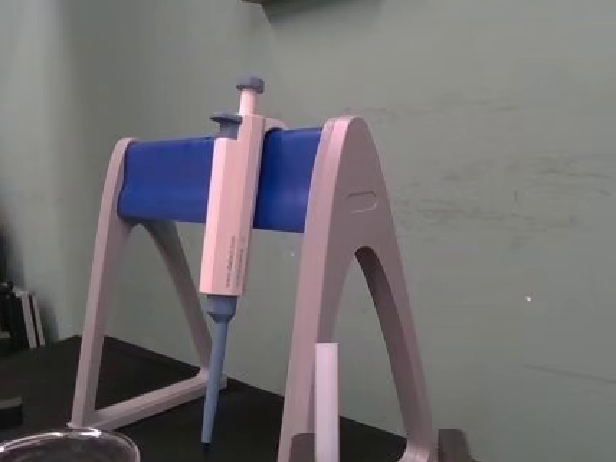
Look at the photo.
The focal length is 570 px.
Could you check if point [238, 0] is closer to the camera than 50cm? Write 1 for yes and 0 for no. 0
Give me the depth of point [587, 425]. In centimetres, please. 64.4cm
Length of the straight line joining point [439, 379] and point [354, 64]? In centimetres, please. 45.6cm
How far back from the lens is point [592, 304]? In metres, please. 0.622m
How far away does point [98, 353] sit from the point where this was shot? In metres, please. 0.530m
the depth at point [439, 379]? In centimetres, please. 77.7cm
